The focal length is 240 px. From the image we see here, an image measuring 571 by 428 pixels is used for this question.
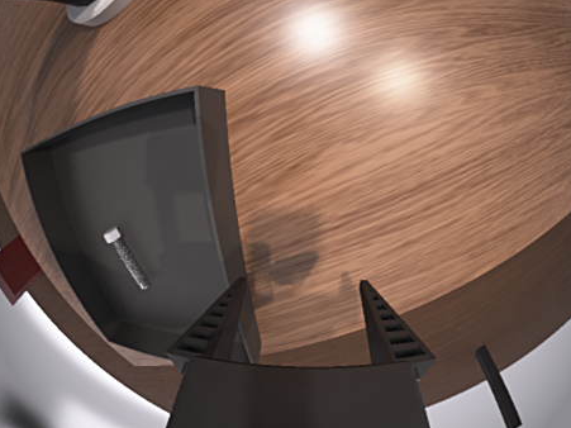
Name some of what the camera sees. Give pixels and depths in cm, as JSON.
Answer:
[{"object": "bolt", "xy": [125, 255], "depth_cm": 18.3}, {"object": "tray", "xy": [151, 213], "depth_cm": 17.3}]

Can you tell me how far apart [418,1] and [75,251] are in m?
0.389

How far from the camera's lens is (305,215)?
0.168m

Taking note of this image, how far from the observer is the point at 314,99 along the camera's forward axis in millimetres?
134

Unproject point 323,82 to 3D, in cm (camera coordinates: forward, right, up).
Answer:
(12.9, 2.2, 8.1)

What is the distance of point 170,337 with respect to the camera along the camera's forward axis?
239 millimetres

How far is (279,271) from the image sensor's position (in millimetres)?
192

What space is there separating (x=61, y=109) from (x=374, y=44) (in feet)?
0.894

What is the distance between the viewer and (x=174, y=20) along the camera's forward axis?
11.2 cm

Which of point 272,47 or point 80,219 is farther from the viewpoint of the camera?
point 80,219

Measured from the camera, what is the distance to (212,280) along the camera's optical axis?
0.651ft

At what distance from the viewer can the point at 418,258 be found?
0.585ft

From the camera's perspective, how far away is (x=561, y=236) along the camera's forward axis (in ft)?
3.255

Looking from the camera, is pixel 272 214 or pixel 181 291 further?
pixel 181 291

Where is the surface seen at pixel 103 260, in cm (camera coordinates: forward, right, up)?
(20.4, -20.4, -4.9)

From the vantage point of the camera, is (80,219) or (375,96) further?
(80,219)

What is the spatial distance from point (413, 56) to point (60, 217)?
0.346 metres

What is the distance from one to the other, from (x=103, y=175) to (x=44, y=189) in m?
0.087
